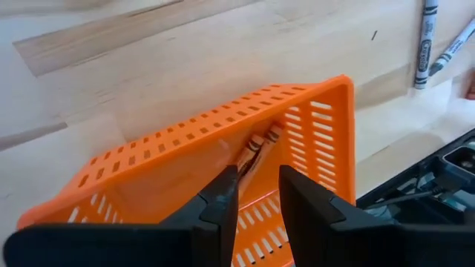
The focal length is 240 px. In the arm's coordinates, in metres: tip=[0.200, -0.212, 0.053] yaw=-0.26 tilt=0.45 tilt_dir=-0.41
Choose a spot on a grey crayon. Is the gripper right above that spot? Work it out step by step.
Grey crayon: at (461, 40)
Going straight down, the gripper lands at: (211, 128)
Error right in the picture ≈ 0.254 m
Error up in the picture ≈ 0.051 m
Picture right, in the arm's axes = (cos(yaw), sin(yaw)) = (cos(-0.26), sin(-0.26)) = (0.966, -0.257)
Picture up, in the arm's axes = (-sin(yaw), cos(yaw)) = (0.257, 0.966)
Move = error right × picture right + error up × picture up = 0.254 × (0.966, -0.257) + 0.051 × (0.257, 0.966) = (0.258, -0.016) m
New position = tip + move = (0.200, -0.212) + (0.258, -0.016) = (0.458, -0.228) m
Length of the move = √(0.258² + (-0.016)²) = 0.258 m
Lined up (within 0.02 m)? 0.258 ≥ 0.02, so no
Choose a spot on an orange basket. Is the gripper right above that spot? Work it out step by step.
Orange basket: at (149, 182)
Going straight down, the gripper lands at: (211, 128)
Error right in the picture ≈ -0.046 m
Error up in the picture ≈ -0.031 m
Picture right, in the arm's axes = (cos(yaw), sin(yaw)) = (cos(-0.26), sin(-0.26)) = (0.966, -0.257)
Picture up, in the arm's axes = (-sin(yaw), cos(yaw)) = (0.257, 0.966)
Move = error right × picture right + error up × picture up = -0.046 × (0.966, -0.257) + (-0.031) × (0.257, 0.966) = (-0.052, -0.018) m
New position = tip + move = (0.200, -0.212) + (-0.052, -0.018) = (0.148, -0.230) m
Length of the move = √((-0.052)² + (-0.018)²) = 0.055 m
Lined up (within 0.02 m)? 0.055 ≥ 0.02, so no
